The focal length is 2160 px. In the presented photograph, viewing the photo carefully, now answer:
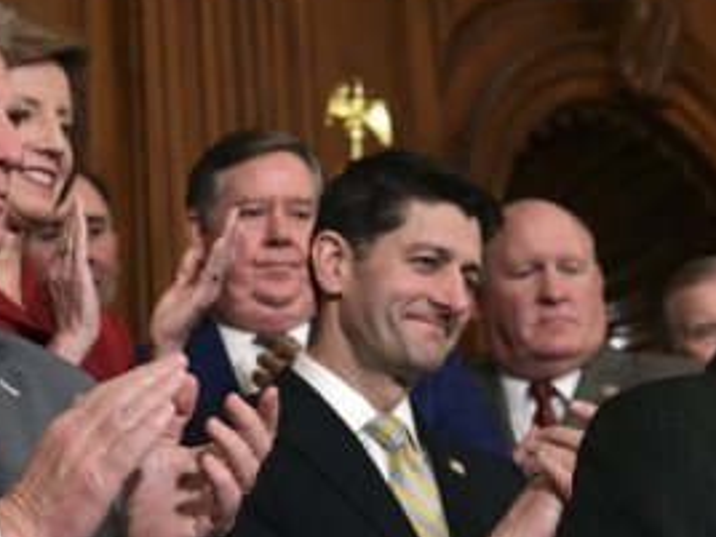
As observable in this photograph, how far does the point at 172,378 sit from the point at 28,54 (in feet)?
3.22

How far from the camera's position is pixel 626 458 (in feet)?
7.49

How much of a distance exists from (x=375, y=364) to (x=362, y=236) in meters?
0.28

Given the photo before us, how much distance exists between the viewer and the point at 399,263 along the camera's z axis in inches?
131

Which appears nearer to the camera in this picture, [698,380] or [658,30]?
[698,380]

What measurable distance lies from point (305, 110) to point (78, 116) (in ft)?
7.63

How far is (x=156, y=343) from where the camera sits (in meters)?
3.48

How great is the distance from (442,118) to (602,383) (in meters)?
2.20

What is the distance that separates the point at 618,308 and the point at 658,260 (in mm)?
268

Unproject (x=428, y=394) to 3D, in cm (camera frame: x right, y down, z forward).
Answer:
(13, 22, 382)

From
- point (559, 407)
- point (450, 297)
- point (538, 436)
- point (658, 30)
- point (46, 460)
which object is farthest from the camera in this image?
point (658, 30)

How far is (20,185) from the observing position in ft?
10.4

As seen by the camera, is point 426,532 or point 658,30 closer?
point 426,532

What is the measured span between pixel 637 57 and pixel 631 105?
17cm

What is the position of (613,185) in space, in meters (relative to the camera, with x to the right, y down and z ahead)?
(0.88, -0.28, 7.49)

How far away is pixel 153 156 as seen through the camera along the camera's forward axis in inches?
212

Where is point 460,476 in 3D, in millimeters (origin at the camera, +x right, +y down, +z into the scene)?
(150, 303, 3131)

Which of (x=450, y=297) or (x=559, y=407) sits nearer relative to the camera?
(x=450, y=297)

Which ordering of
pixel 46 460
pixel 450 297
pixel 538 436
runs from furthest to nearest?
pixel 450 297, pixel 538 436, pixel 46 460

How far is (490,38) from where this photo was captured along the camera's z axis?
260 inches

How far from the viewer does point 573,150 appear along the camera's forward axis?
7301 mm

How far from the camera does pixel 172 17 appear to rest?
558cm

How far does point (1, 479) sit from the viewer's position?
7.70 feet
